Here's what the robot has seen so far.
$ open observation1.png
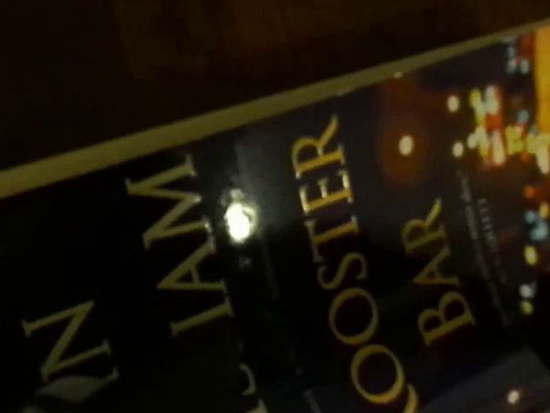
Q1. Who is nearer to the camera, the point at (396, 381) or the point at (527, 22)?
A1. I'd say the point at (396, 381).

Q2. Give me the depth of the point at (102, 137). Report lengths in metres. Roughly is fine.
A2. Roughly 0.16 metres.

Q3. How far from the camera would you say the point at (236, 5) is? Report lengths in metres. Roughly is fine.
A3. Close to 0.17 metres.

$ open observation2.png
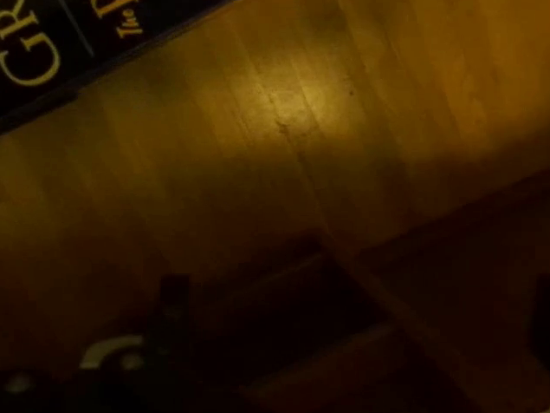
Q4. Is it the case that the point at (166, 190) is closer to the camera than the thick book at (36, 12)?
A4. no

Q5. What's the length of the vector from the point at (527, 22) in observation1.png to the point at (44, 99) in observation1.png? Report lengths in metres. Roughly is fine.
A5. Roughly 0.16 metres.

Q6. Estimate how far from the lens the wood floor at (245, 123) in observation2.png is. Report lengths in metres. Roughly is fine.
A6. Looks like 1.11 metres.

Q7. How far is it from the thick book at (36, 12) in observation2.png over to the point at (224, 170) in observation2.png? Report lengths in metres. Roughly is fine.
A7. 0.90 metres

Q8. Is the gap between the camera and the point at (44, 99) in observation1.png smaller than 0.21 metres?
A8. yes

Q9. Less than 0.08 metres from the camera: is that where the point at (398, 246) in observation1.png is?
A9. no

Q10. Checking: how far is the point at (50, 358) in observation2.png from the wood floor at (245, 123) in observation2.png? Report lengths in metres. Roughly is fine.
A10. ~0.55 metres

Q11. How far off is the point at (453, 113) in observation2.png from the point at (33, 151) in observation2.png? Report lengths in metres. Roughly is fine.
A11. I get 0.75 metres.

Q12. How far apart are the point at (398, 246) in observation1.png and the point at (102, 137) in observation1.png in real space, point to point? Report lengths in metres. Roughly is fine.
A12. Approximately 0.08 metres.

